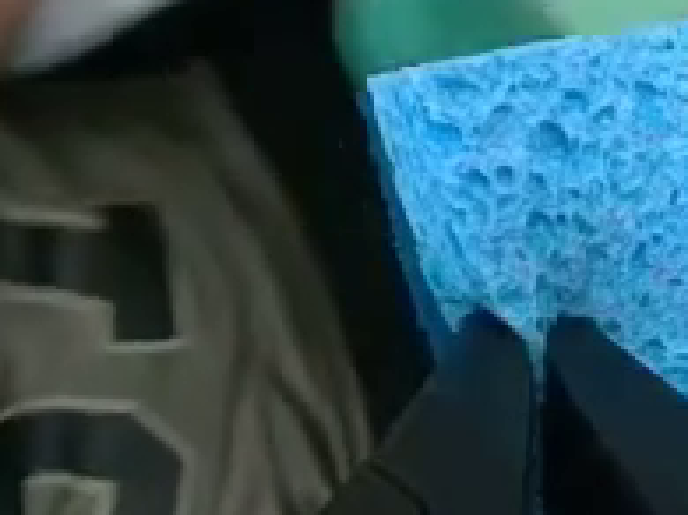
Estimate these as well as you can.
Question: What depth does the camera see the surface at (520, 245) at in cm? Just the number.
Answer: 10.7

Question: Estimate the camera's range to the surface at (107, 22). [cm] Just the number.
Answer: 57.5

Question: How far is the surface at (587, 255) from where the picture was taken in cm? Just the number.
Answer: 10.8

